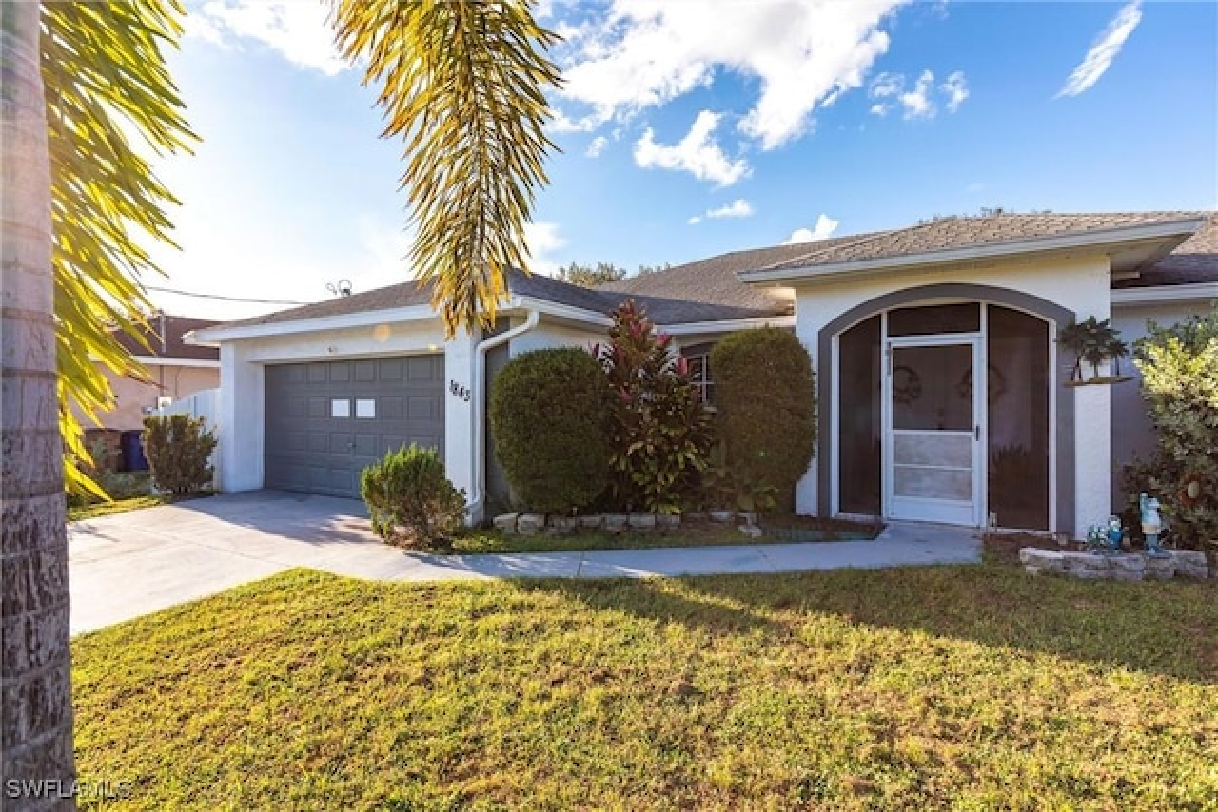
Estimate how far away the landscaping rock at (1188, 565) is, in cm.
557.4
